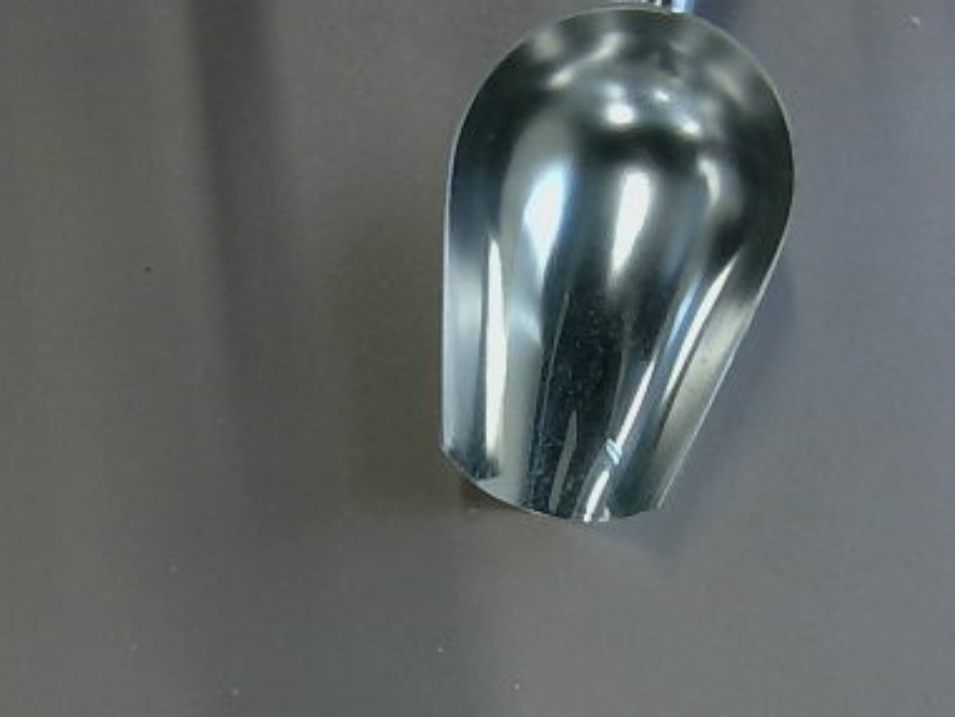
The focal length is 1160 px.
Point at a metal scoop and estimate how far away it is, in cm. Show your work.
Location: (612, 272)
Edges: (446, 188), (791, 202)
Size in pixels = sqrt((791 - 446)^2 + (202 - 188)^2) = 345 px
Real size: about 9.6 cm
Distance = focal length * real size / size in pixels = 1160 * 9.6 / 345 = 32.3 cm
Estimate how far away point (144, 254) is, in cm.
37.8
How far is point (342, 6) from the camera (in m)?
0.375
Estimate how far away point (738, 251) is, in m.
0.326
